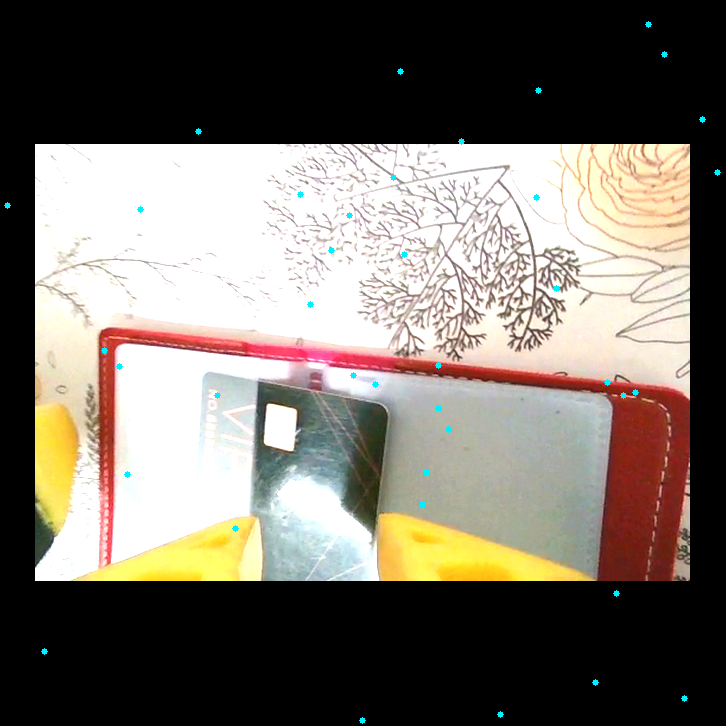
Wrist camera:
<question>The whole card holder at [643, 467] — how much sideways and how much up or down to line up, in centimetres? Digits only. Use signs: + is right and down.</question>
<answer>6.4, -1.4</answer>
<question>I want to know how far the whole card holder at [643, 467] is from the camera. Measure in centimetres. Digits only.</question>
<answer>9.1</answer>
